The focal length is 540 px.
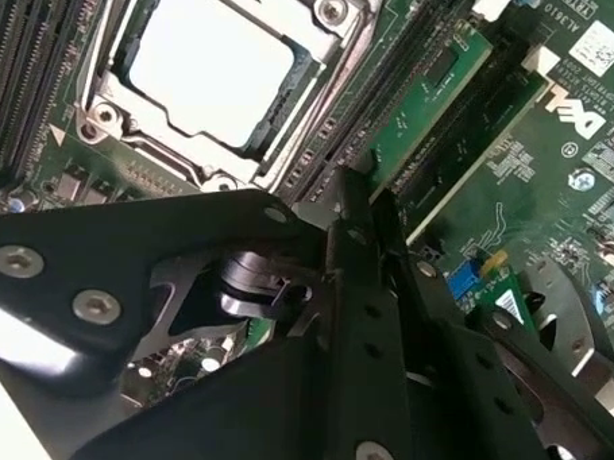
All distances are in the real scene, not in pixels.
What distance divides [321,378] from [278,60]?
0.367 ft

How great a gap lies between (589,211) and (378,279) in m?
0.11

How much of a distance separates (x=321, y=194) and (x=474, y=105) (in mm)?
57

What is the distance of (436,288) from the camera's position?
0.408ft

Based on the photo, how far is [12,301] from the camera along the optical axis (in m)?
0.07

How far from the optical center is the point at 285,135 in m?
0.18

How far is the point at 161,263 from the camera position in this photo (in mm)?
92

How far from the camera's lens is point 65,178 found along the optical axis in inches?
7.66

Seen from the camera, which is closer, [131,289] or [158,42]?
[131,289]

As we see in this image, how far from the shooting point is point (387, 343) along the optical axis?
0.09 metres

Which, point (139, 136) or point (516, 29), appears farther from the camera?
point (139, 136)

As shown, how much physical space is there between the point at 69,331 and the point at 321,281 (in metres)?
0.05

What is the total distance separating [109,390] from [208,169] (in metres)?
0.12

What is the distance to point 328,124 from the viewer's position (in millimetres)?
177

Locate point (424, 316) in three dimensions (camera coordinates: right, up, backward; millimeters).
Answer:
(24, -18, -110)

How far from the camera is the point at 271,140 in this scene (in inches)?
7.07

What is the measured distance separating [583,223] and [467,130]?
0.198ft

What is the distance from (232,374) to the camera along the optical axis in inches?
3.14

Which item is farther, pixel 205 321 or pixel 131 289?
pixel 205 321

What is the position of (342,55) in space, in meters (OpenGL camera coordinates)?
(0.011, 0.053, -0.163)

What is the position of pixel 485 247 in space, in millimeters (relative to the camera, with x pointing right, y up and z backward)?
(65, -6, -193)

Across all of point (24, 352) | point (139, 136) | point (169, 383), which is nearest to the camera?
point (24, 352)

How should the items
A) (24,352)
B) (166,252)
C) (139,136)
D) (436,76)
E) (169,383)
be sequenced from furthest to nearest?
(169,383)
(139,136)
(436,76)
(166,252)
(24,352)
